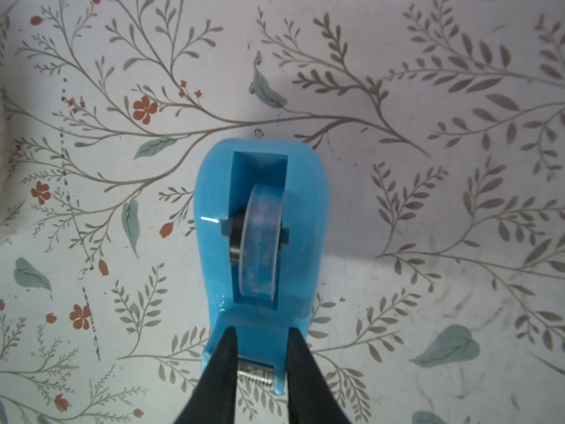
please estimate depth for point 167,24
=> Looks like 13.0 centimeters.
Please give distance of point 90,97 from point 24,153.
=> It's about 6.1 centimeters.
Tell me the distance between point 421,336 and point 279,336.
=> ~7.9 centimeters
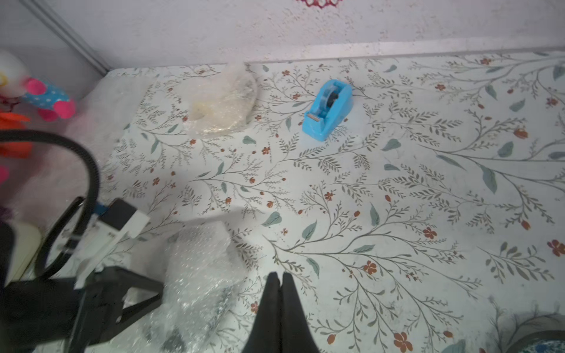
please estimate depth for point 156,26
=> Looks like 51.4 centimeters.
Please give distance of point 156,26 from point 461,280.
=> It's about 77.3 centimeters.
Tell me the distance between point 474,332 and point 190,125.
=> ~49.9 centimeters
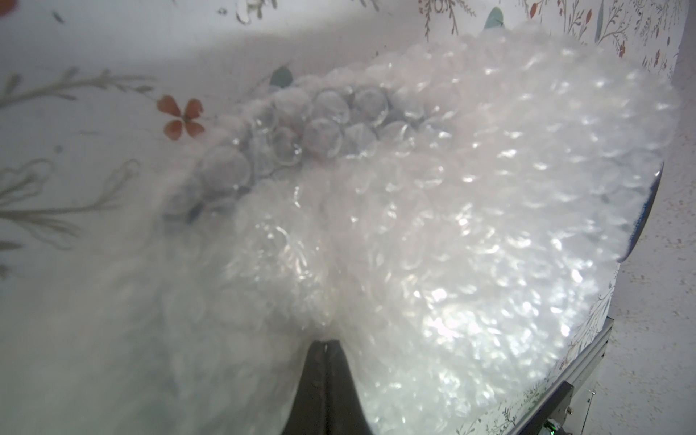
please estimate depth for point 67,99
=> Looks like 5.9 centimeters.
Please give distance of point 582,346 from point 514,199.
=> It's about 51.6 centimeters.
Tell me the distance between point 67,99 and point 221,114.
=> ~3.4 centimeters
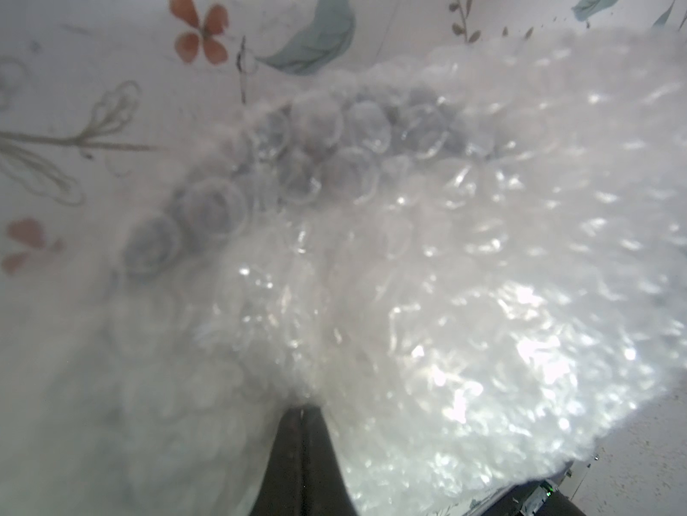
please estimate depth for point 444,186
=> Looks like 7.2 centimeters.
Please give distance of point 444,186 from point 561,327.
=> It's about 4.3 centimeters.
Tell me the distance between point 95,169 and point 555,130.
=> ~10.6 centimeters
